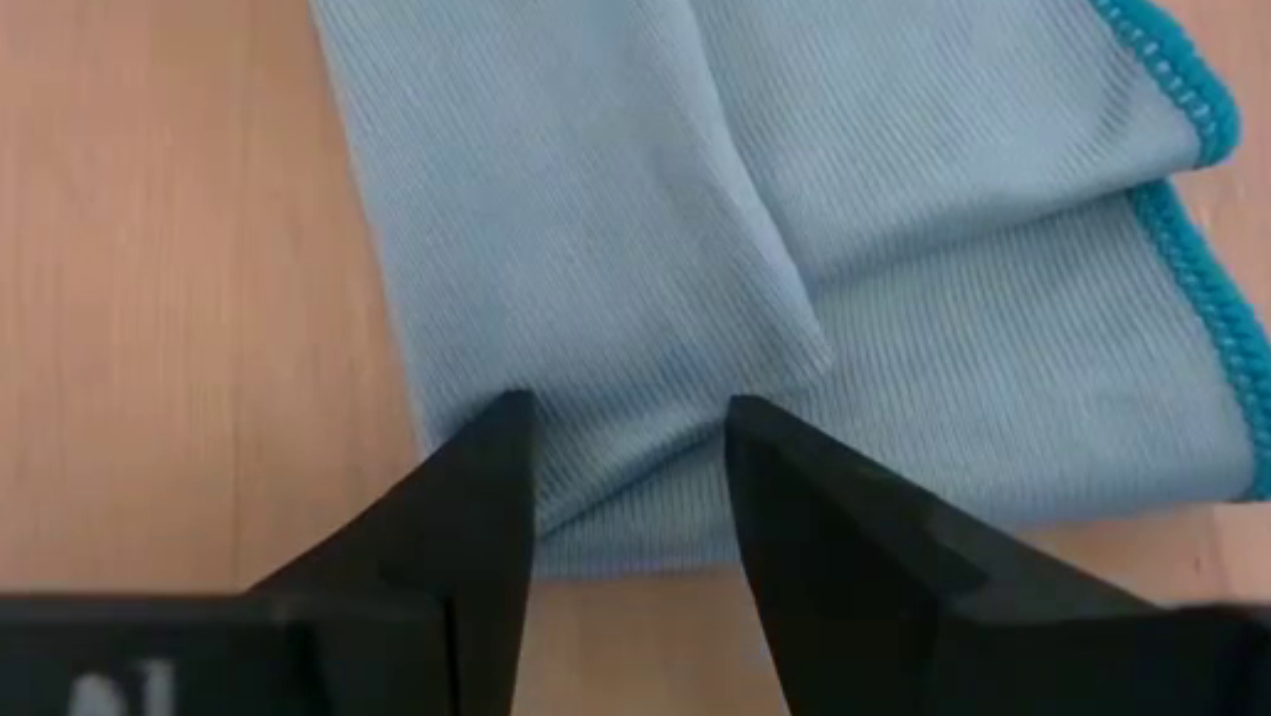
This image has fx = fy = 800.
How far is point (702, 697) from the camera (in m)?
0.104
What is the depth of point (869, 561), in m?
0.065
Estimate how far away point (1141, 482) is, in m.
0.106
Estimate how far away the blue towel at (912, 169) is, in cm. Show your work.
Actual size ≈ 12.1 cm
Edge pixels: (375, 232), (1237, 132)
Size in pixels = sqrt((1237 - 375)^2 + (232 - 132)^2) = 868 px
Depth = focal length * actual size / size in pixels = 800 * 12.1 / 868 = 11.2 cm
